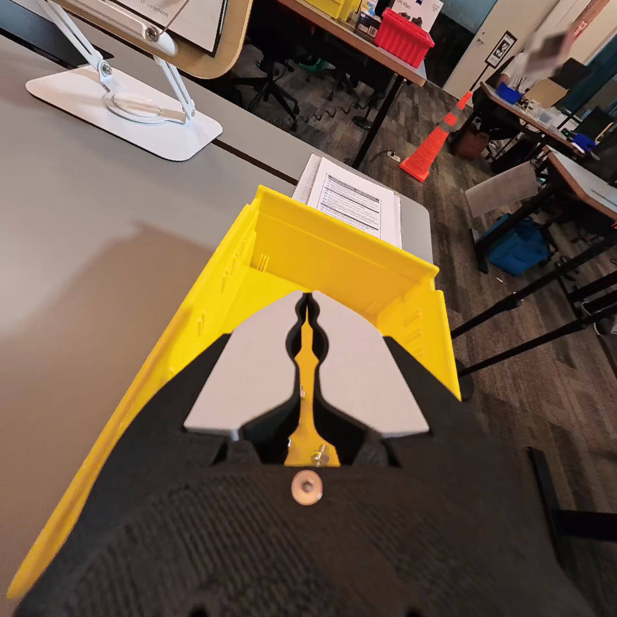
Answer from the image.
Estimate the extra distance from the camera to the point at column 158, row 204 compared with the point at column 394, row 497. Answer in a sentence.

The range offset of the point at column 158, row 204 beyond the point at column 394, row 497 is 0.283 m.

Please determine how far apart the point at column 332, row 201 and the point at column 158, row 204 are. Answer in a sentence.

Going straight from the point at column 332, row 201 to the point at column 158, row 204 covers 0.286 m.

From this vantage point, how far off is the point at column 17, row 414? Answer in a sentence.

The distance from the camera to the point at column 17, row 414 is 0.184 m.

